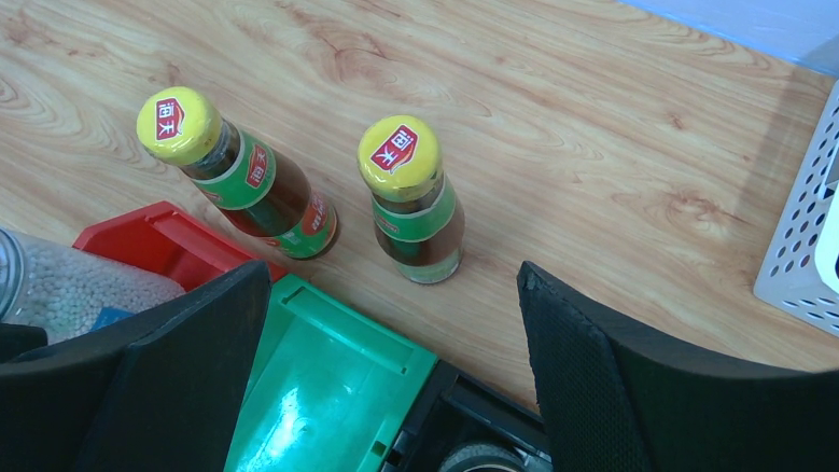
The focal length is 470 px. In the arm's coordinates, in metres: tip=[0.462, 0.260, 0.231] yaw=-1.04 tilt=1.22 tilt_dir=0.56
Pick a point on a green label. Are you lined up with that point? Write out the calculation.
Green label: pixel (416, 226)
Where the gripper would land if lowered straight down: (425, 334)
Offset right in the image ≈ 0.005 m
Offset up in the image ≈ 0.034 m
Image right, in the arm's axes = (cos(yaw), sin(yaw)) = (cos(-1.04), sin(-1.04)) = (0.506, -0.862)
Image up, in the arm's axes = (-sin(yaw), cos(yaw)) = (0.862, 0.506)
Move = offset right * image right + offset up * image up = 0.005 * (0.506, -0.862) + 0.034 * (0.862, 0.506) = (0.032, 0.013) m
Goal = tip + move = (0.462, 0.260) + (0.032, 0.013) = (0.494, 0.273) m
Length of the move = sqrt(0.032^2 + 0.013^2) = 0.035 m
Lined up (within 0.02 m)? 0.035 >= 0.02, so no
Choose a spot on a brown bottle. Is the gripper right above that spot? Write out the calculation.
Brown bottle: pixel (254, 183)
Where the gripper would land if lowered straight down: (425, 334)
Offset right in the image ≈ -0.078 m
Offset up in the image ≈ 0.061 m
Image right, in the arm's axes = (cos(yaw), sin(yaw)) = (cos(-1.04), sin(-1.04)) = (0.506, -0.862)
Image up, in the arm's axes = (-sin(yaw), cos(yaw)) = (0.862, 0.506)
Move = offset right * image right + offset up * image up = -0.078 * (0.506, -0.862) + 0.061 * (0.862, 0.506) = (0.013, 0.098) m
Goal = tip + move = (0.462, 0.260) + (0.013, 0.098) = (0.475, 0.358) m
Length of the move = sqrt(0.013^2 + 0.098^2) = 0.099 m
Lined up (within 0.02 m)? 0.099 >= 0.02, so no
